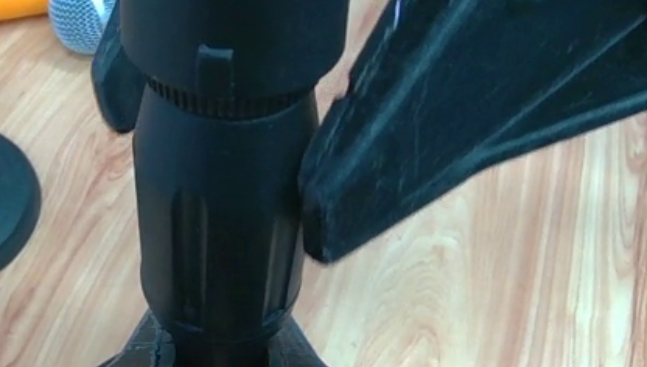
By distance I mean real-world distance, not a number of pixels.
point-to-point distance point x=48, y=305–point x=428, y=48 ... 12 inches
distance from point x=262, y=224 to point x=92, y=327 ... 11 inches
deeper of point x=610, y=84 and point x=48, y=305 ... point x=48, y=305
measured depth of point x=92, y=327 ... 13 inches
